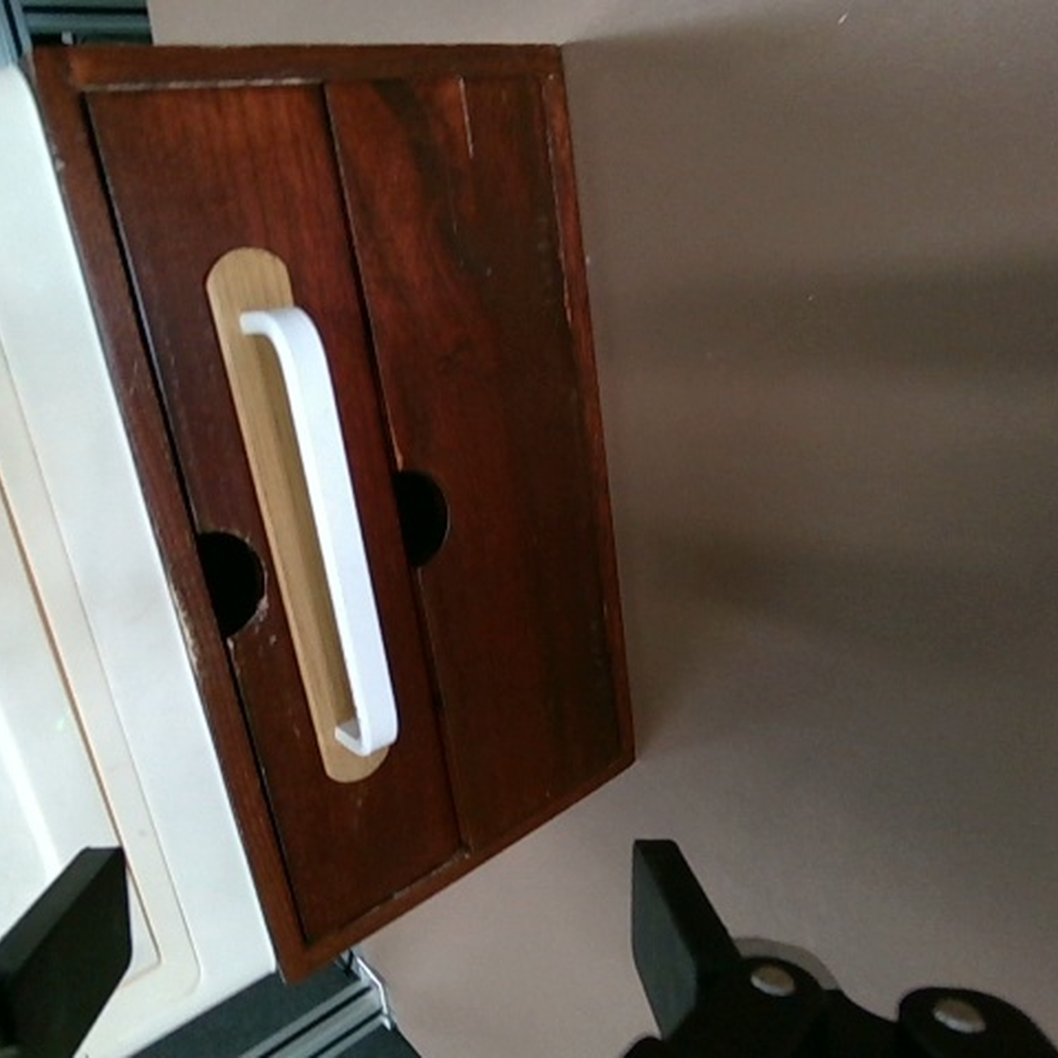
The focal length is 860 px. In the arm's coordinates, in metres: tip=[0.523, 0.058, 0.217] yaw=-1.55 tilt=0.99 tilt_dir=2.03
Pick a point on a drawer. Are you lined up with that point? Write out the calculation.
Drawer: pixel (190, 333)
Where the gripper would land if lowered straight down: (942, 496)
Offset right in the image ≈ -0.173 m
Offset up in the image ≈ 0.045 m
Image right, in the arm's axes = (cos(yaw), sin(yaw)) = (cos(-1.55), sin(-1.55)) = (0.021, -1.000)
Image up, in the arm's axes = (-sin(yaw), cos(yaw)) = (1.000, 0.021)
Move = offset right * image right + offset up * image up = -0.173 * (0.021, -1.000) + 0.045 * (1.000, 0.021) = (0.041, 0.174) m
Target = tip + move = (0.523, 0.058) + (0.041, 0.174) = (0.564, 0.232) m
Distance to move = sqrt(0.041^2 + 0.174^2) = 0.179 m
Lined up (within 0.02 m)? 0.179 >= 0.02, so no
